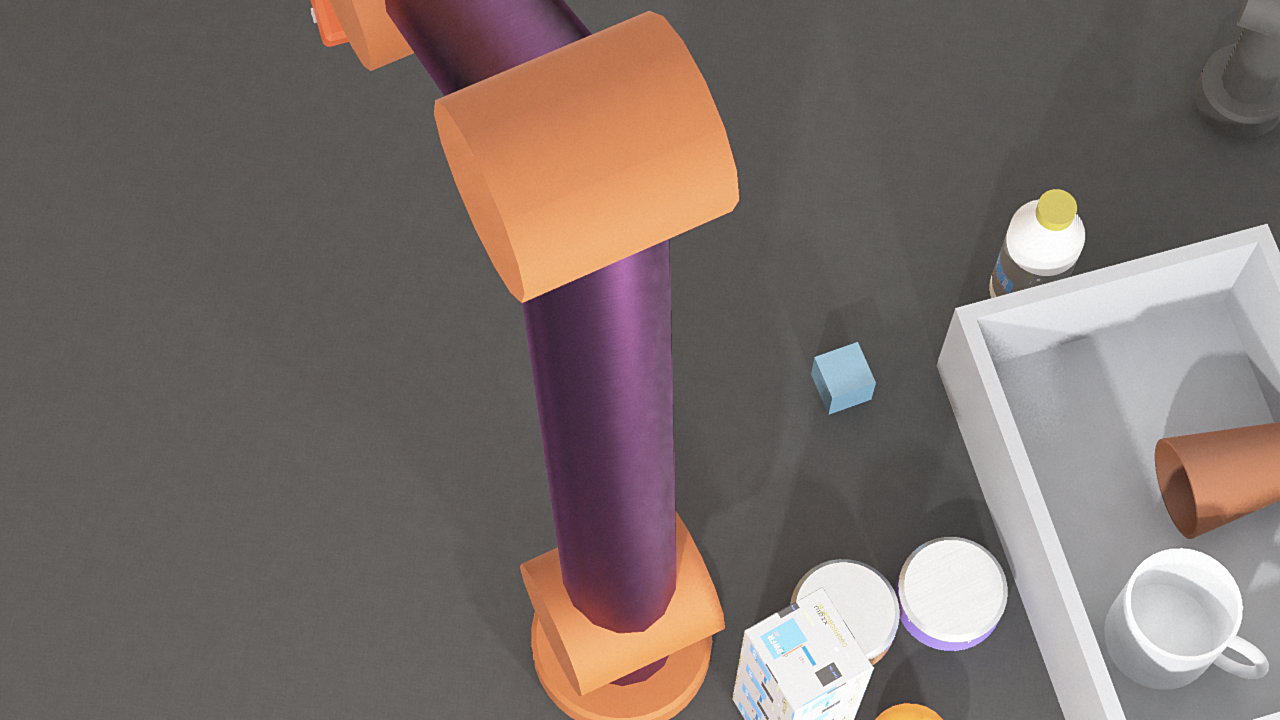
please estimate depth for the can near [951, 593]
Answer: 6.2 ft
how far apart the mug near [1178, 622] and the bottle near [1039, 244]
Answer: 1.0 ft
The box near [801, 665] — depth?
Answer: 5.5 ft
